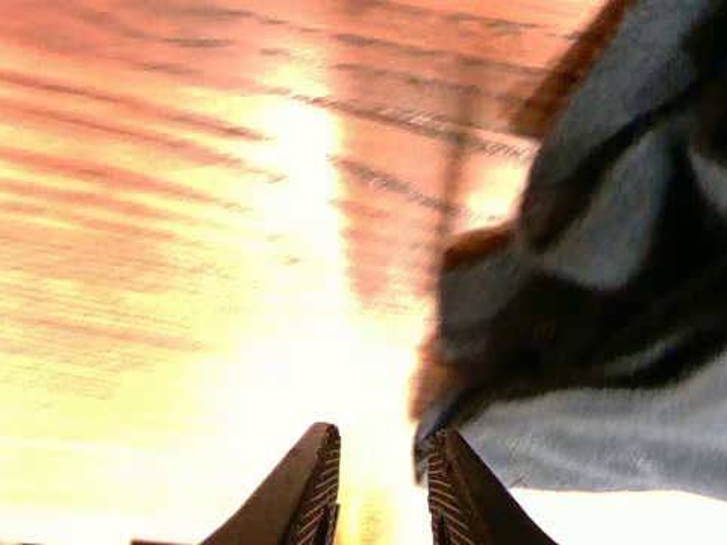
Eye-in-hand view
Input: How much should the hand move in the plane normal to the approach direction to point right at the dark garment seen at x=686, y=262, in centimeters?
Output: Right: 5.2cm / up: 3.7cm.
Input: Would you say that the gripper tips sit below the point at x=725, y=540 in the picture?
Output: No.
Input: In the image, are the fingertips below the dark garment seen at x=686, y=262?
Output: Yes.
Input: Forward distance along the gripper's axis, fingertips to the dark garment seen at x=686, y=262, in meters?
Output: Roughly 0.005m.
